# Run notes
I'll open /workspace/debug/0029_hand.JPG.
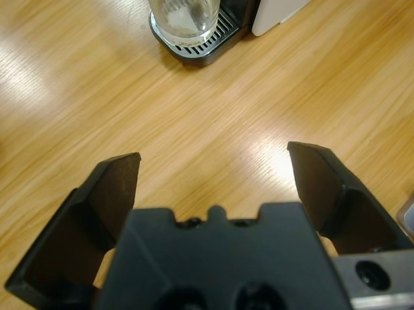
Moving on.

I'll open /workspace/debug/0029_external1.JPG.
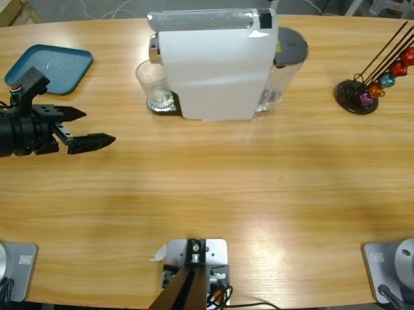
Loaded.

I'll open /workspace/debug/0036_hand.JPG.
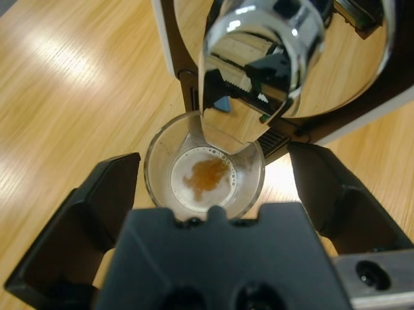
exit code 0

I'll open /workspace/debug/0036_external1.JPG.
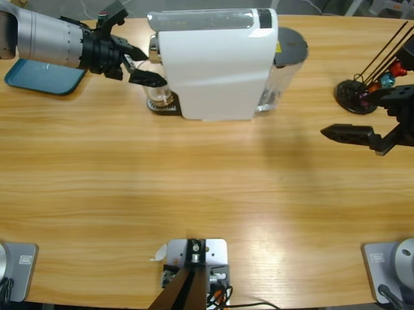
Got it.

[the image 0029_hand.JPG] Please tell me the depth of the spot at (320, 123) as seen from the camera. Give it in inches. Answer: Approx. 9.1 inches.
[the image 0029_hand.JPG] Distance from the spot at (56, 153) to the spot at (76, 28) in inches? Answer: Approx. 5.9 inches.
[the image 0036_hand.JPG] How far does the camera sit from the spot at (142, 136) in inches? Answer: Approx. 8.8 inches.
